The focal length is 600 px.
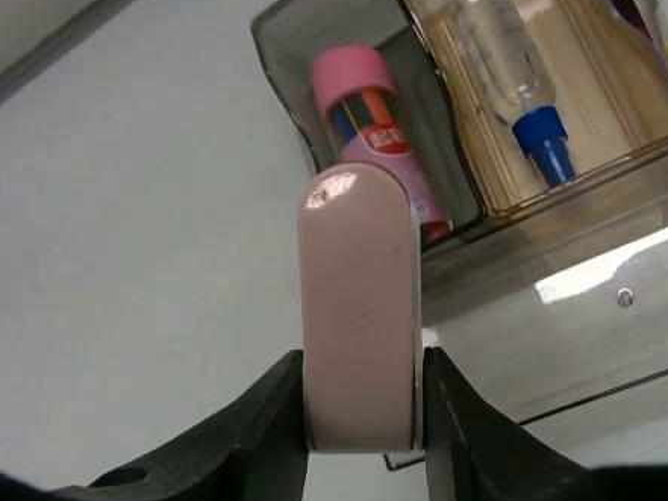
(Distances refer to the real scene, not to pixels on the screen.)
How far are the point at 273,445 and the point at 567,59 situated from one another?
280 millimetres

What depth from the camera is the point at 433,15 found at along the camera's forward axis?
1.046 ft

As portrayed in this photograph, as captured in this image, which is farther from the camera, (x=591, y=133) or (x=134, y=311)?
(x=134, y=311)

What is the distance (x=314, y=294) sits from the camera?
0.13 m

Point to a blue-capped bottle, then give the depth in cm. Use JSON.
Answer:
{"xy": [511, 53], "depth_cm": 28.0}

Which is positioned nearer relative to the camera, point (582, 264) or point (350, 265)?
point (350, 265)

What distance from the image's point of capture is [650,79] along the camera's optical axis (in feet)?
0.82

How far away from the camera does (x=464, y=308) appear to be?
30.0cm

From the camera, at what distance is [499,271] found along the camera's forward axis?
292mm

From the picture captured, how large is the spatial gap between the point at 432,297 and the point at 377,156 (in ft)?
0.26

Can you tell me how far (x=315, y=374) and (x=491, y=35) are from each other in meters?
0.22

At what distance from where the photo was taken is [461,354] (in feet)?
0.97

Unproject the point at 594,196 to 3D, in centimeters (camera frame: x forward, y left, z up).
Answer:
(24.4, -10.9, 2.3)

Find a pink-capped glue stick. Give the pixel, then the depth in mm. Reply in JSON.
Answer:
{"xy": [376, 129], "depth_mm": 298}

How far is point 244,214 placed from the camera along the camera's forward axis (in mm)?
382

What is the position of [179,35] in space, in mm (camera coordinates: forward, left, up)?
(447, 110, 153)

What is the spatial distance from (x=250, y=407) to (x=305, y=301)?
0.098 ft

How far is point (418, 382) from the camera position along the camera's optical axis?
0.414 ft

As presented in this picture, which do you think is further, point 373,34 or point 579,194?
point 373,34
